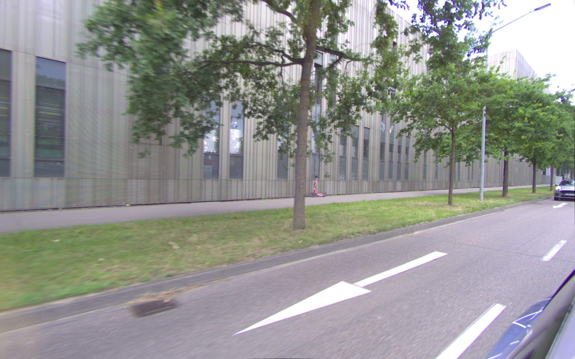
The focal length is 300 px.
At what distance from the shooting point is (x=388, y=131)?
22901 mm

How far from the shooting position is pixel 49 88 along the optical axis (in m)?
9.55

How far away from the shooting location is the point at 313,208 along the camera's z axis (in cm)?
1197

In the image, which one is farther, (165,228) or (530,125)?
(530,125)

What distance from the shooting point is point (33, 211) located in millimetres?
9264

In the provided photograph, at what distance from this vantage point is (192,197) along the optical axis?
12.7 m

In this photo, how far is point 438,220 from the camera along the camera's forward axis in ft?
31.7

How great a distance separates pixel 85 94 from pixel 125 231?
19.2 ft

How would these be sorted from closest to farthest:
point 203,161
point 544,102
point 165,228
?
point 165,228 → point 203,161 → point 544,102

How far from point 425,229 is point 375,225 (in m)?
1.74

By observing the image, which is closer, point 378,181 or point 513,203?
point 513,203

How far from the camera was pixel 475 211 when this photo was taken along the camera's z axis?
12.0m

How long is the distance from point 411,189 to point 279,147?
18.0 meters

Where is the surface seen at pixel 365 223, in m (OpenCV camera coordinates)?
(2.31, 1.29, 8.40)

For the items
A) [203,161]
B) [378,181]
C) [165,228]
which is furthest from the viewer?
[378,181]

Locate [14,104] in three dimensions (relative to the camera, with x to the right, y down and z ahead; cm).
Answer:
(-810, -207, 897)

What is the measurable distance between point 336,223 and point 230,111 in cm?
795

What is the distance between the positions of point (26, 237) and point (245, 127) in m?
9.66

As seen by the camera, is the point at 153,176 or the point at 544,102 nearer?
the point at 153,176

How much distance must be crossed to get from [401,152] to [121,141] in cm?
2078

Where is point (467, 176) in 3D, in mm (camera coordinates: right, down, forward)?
(21232, 47, 34274)

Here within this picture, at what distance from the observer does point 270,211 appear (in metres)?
10.6

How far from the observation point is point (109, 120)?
10639mm
